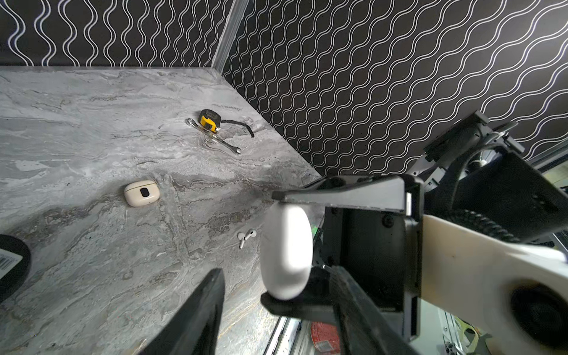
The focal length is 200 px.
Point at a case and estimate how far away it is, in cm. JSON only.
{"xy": [286, 251], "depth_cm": 9.9}
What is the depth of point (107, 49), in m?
0.553
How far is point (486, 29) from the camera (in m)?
0.490
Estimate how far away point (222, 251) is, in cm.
41.3
